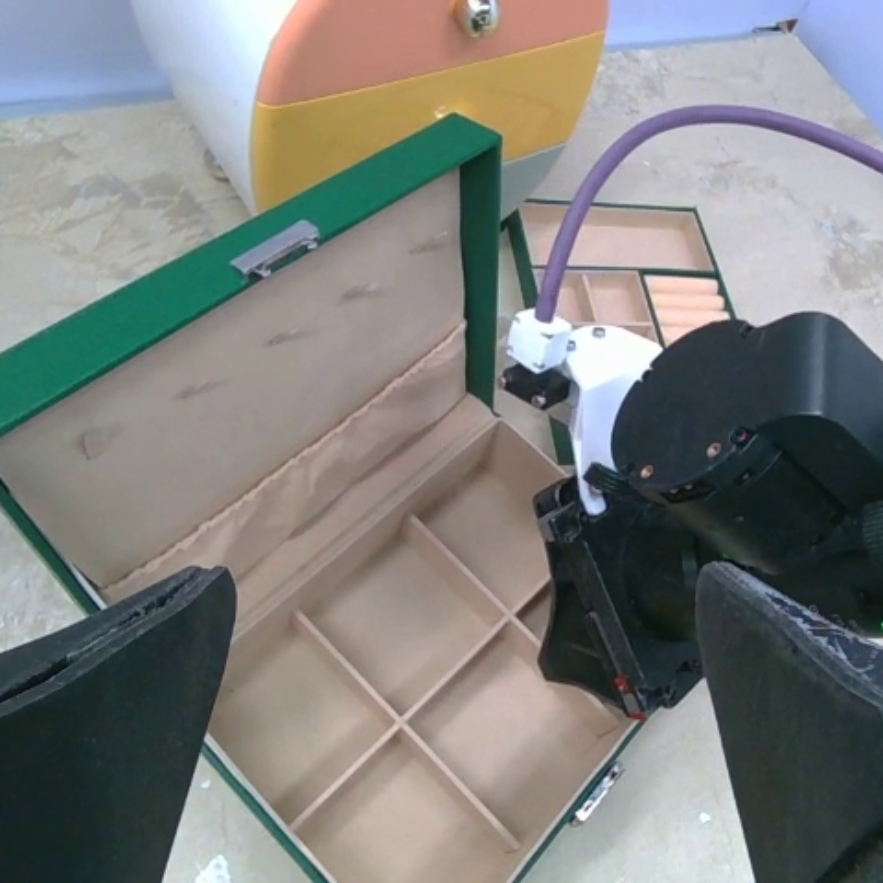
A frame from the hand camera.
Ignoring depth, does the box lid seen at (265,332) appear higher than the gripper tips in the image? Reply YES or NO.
YES.
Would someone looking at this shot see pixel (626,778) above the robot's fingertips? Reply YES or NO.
NO.
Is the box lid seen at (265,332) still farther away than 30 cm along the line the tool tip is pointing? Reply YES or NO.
NO.
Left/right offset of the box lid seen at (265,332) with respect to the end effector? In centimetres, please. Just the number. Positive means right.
-8.3
